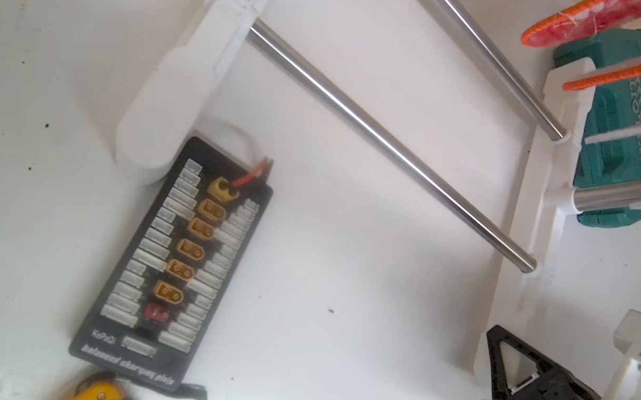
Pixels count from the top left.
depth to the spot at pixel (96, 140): 22 cm
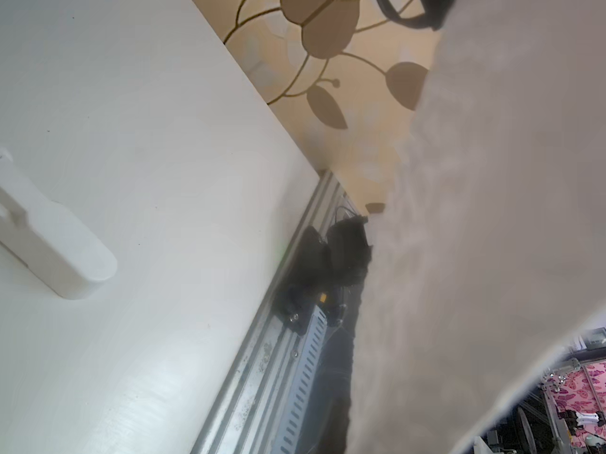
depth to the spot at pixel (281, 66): 70 cm
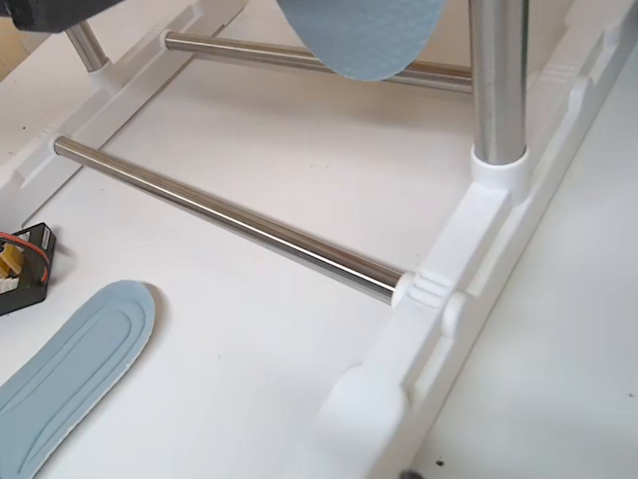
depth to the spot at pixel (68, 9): 16 cm
